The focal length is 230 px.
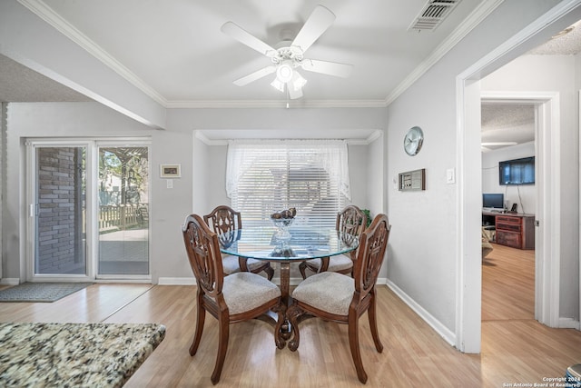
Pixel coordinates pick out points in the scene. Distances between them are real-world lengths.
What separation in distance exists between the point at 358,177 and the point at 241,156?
180 cm

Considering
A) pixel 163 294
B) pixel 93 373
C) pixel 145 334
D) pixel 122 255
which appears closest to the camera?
pixel 93 373

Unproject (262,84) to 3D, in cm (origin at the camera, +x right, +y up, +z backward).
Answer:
(-31, 120, -254)

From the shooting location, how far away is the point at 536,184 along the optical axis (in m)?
2.15

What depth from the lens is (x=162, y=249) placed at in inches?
118

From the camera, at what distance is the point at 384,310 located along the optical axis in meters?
2.38

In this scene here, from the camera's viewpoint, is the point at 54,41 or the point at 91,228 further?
the point at 91,228

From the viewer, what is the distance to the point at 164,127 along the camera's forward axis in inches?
118

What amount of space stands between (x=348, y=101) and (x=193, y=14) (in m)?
1.96

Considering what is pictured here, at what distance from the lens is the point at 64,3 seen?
1.49 metres

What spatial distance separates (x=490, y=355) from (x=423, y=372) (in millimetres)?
602

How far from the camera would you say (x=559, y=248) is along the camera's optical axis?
79.0 inches

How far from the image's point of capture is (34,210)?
10.2 feet

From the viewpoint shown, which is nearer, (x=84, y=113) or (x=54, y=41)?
(x=54, y=41)

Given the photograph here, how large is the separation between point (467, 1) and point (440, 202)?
141cm

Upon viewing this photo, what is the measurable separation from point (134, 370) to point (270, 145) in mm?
3175

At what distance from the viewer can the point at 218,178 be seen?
3525 millimetres

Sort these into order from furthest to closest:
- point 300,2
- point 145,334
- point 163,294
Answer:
point 163,294 → point 300,2 → point 145,334

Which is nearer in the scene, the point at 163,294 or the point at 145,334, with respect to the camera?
the point at 145,334

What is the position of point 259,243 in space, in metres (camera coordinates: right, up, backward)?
(-0.29, -0.45, -2.11)

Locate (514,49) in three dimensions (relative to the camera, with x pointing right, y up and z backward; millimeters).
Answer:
(1351, 872, -1389)

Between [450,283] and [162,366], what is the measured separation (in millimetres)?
2259

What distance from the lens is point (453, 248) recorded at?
1820 mm
